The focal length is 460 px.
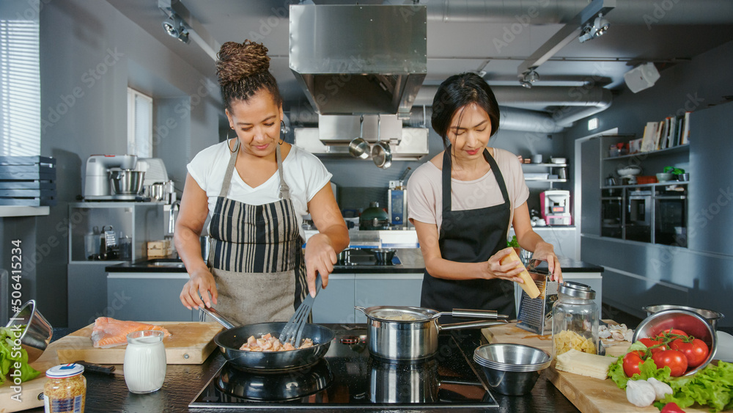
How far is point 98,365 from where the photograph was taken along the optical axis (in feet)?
4.15

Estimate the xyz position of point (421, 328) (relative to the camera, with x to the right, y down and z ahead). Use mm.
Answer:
(151, 333, 1251)

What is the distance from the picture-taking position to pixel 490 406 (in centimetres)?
101

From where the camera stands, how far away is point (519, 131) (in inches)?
378

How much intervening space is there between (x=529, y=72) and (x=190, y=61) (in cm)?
430

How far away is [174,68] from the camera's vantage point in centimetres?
564

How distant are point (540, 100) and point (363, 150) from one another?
10.2 feet

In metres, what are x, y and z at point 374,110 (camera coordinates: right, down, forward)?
(0.07, -0.76, 3.62)

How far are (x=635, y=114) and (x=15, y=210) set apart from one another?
25.5 feet

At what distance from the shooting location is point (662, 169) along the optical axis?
6.42m

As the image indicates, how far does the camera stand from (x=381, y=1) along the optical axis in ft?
12.5

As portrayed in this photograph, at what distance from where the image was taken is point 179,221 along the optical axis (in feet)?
5.92

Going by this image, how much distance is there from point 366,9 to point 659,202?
481cm

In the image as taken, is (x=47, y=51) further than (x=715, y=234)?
No

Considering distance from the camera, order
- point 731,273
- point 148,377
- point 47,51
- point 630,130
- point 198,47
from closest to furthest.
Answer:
point 148,377
point 47,51
point 731,273
point 198,47
point 630,130

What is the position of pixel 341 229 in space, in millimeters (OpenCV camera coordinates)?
(-98, 91, 1767)

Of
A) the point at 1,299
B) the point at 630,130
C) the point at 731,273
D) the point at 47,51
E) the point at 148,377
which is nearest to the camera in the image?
the point at 148,377

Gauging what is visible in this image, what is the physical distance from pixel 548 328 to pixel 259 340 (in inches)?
37.6

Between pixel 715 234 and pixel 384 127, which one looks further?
pixel 384 127

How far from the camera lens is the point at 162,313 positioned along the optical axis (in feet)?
11.0

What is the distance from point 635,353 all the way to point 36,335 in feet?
4.92

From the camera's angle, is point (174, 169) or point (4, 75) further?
point (174, 169)

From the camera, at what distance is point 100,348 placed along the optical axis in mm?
1334
